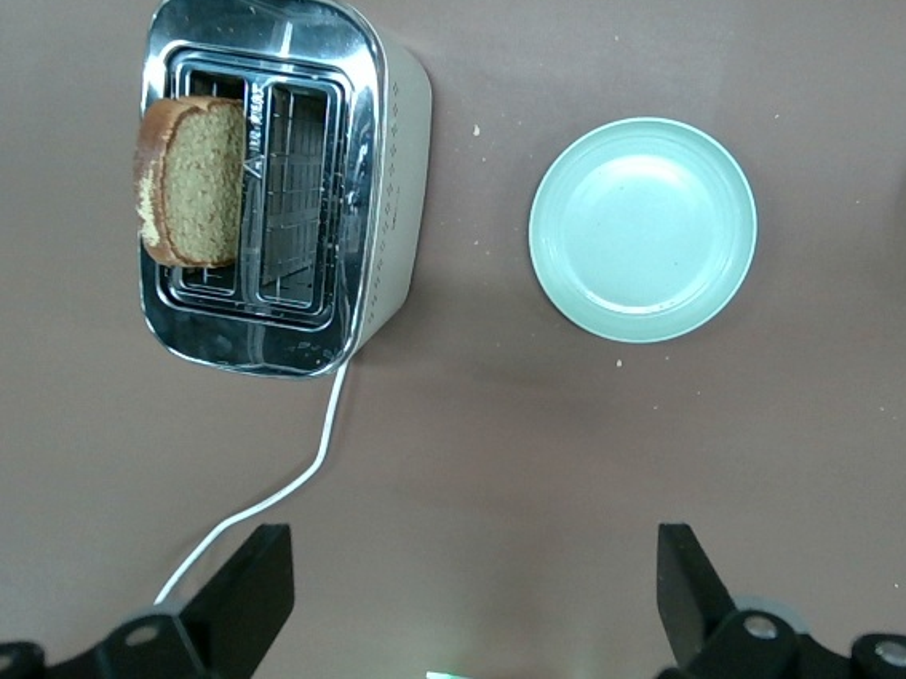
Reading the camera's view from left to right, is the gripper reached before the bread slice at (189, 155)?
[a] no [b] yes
a
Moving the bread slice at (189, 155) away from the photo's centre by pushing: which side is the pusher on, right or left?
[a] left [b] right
b
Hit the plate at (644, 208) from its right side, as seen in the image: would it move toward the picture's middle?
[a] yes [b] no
a
